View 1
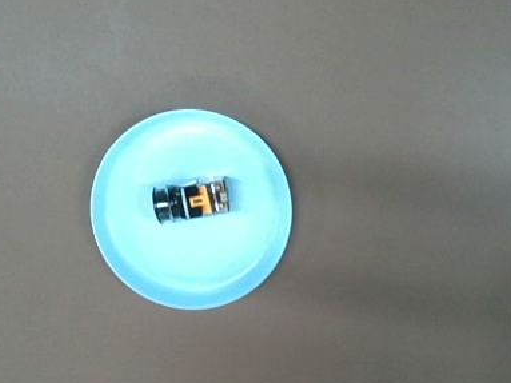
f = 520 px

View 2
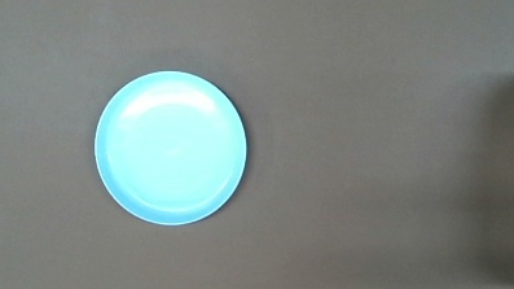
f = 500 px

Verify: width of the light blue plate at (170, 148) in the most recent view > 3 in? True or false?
true
